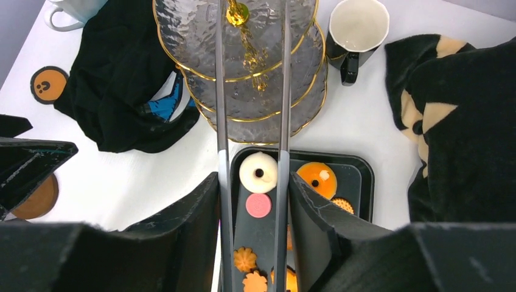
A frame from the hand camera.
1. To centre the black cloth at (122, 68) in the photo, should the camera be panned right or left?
left
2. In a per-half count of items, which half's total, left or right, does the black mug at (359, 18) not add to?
left
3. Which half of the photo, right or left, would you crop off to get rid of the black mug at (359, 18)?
right
